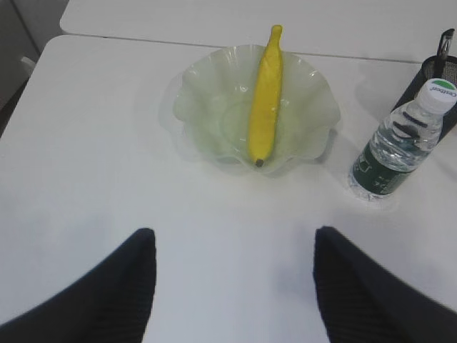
- Does the end effector have to travel left to line up with the yellow banana at (267, 93)? (Y/N)
- N.
- How distant is the bottle at (407, 136) from the gripper fingertips? A rough figure will do.
- 301 millimeters.
- Guess how far the yellow banana at (267, 93) is from the lens. A rough figure will do.
- 488 millimeters.
